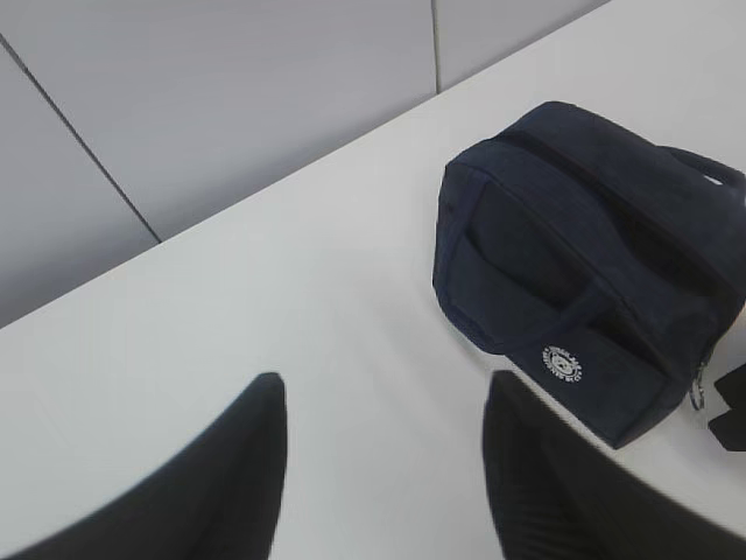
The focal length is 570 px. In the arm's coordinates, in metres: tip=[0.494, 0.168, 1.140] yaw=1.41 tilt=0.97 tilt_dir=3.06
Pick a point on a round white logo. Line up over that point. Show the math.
Round white logo: pixel (561, 362)
Spot straight below the gripper: below the image
Error right in the image ≈ 0.103 m
Error up in the image ≈ 0.143 m
Image right, in the arm's axes = (cos(yaw), sin(yaw)) = (cos(1.41), sin(1.41)) = (0.160, 0.987)
Image up, in the arm's axes = (-sin(yaw), cos(yaw)) = (-0.987, 0.160)
Move = error right × image right + error up × image up = 0.103 × (0.160, 0.987) + 0.143 × (-0.987, 0.160) = (-0.125, 0.125) m
Goal = tip + move = (0.494, 0.168) + (-0.125, 0.125) = (0.369, 0.293) m
Distance to move = √((-0.125)² + 0.125²) = 0.177 m
Lined up before the move (within 0.02 m)? 0.177 ≥ 0.02, so no
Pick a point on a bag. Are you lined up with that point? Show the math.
Bag: pixel (591, 242)
Spot straight below the gripper: below the image
Error right in the image ≈ 0.111 m
Error up in the image ≈ 0.174 m
Image right, in the arm's axes = (cos(yaw), sin(yaw)) = (cos(1.41), sin(1.41)) = (0.160, 0.987)
Image up, in the arm's axes = (-sin(yaw), cos(yaw)) = (-0.987, 0.160)
Move = error right × image right + error up × image up = 0.111 × (0.160, 0.987) + 0.174 × (-0.987, 0.160) = (-0.154, 0.137) m
Goal = tip + move = (0.494, 0.168) + (-0.154, 0.137) = (0.340, 0.305) m
Distance to move = √((-0.154)² + 0.137²) = 0.206 m
Lined up (within 0.02 m)? 0.206 ≥ 0.02, so no
